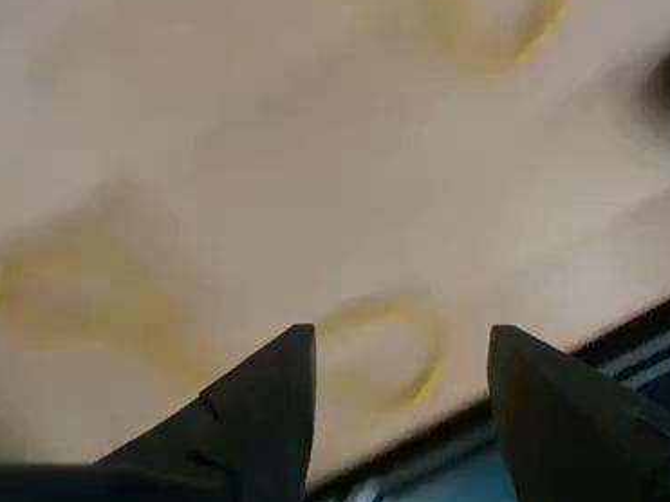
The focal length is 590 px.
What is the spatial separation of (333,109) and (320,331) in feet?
0.246

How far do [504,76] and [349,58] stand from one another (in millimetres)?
46

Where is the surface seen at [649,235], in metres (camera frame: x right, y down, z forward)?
(0.108, -0.005, 0.198)

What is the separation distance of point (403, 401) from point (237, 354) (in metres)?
0.065

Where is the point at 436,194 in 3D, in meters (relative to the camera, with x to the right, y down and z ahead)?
(0.031, -0.018, 0.181)

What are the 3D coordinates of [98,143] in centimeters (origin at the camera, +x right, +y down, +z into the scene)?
(-6.5, -2.9, 16.1)

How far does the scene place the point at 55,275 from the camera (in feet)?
0.581

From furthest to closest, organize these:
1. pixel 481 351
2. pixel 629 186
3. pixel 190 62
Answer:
pixel 481 351 → pixel 629 186 → pixel 190 62

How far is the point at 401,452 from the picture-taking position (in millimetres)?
231

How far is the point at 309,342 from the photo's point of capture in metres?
0.097

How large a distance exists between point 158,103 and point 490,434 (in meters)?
0.171

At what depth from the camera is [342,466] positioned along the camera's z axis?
22.9 cm

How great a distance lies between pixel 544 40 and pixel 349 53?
0.183 feet

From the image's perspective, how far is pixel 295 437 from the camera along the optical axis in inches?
3.31

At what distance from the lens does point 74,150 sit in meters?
0.161

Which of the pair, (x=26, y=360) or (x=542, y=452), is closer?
(x=542, y=452)

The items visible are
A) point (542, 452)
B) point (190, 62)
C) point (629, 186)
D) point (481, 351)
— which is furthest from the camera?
point (481, 351)

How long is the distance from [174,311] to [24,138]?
0.066 m

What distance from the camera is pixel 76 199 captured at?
0.167 metres

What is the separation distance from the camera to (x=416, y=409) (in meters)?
0.220

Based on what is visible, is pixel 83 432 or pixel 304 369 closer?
pixel 304 369

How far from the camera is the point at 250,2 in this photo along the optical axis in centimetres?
15.0

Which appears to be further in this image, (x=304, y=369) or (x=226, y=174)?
(x=226, y=174)
